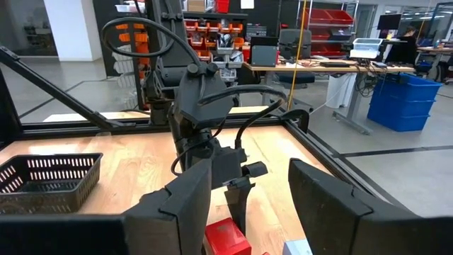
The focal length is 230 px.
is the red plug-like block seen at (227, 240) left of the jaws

Yes.

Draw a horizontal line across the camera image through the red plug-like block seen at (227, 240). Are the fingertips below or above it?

Above.

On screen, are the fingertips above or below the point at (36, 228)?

Above.

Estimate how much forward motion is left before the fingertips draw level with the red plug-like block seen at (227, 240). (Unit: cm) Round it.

12 cm.

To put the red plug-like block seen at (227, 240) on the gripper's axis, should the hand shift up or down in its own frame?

Down.

